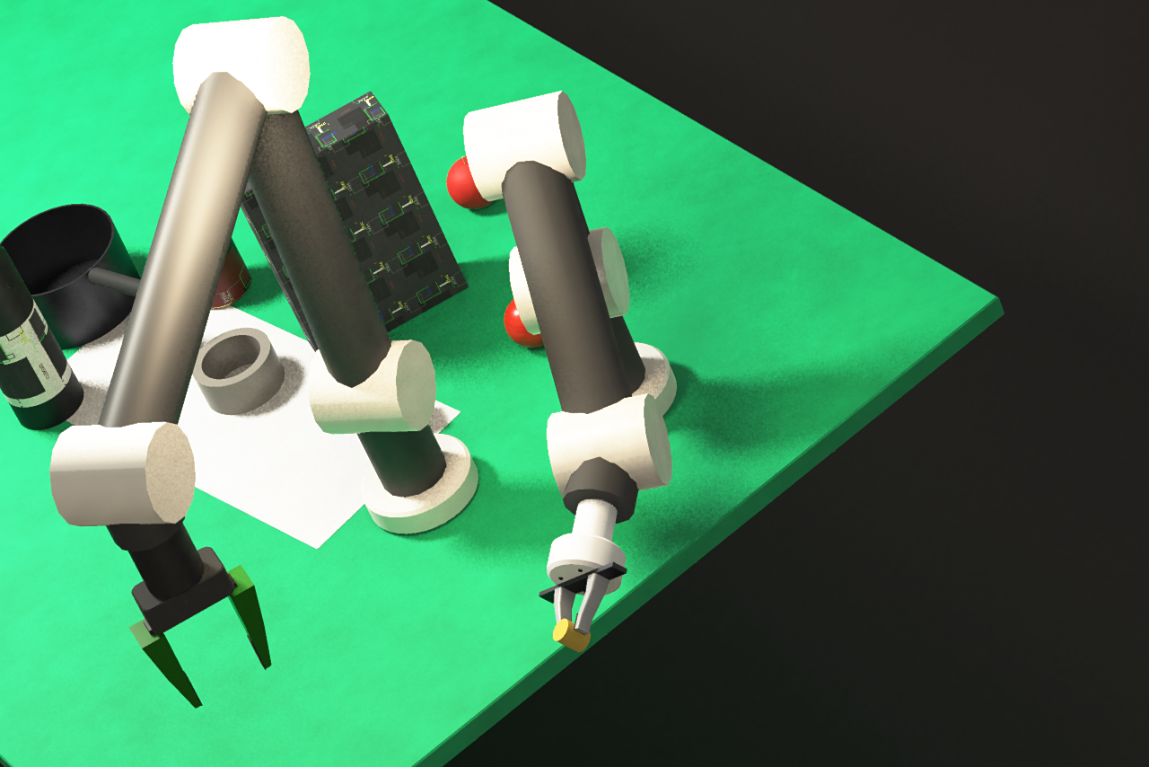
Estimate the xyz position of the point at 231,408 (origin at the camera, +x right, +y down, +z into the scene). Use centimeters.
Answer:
(-41.2, 3.0, 506.0)

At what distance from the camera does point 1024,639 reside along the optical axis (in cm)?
536.3

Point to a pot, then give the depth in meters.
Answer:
(74, 271), 5.378 meters

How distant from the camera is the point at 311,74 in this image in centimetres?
553.1

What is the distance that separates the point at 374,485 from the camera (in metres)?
4.833

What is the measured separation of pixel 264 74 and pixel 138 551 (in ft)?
1.744

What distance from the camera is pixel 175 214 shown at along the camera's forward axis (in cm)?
435.9

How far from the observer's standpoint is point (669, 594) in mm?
5636

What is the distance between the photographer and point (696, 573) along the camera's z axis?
5.648m

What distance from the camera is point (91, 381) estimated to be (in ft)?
17.086

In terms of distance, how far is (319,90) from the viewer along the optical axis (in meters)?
5.500

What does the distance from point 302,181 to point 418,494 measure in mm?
443

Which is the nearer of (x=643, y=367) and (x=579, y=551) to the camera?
(x=579, y=551)

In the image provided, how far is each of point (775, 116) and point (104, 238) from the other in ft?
4.375

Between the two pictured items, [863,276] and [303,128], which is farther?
[863,276]

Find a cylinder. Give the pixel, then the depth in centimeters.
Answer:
(570, 636), 441.8 centimeters

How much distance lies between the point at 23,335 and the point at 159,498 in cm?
93.3

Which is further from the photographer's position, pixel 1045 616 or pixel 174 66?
pixel 1045 616

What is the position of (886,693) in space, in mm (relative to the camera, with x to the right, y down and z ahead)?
(397, 395, 5372)
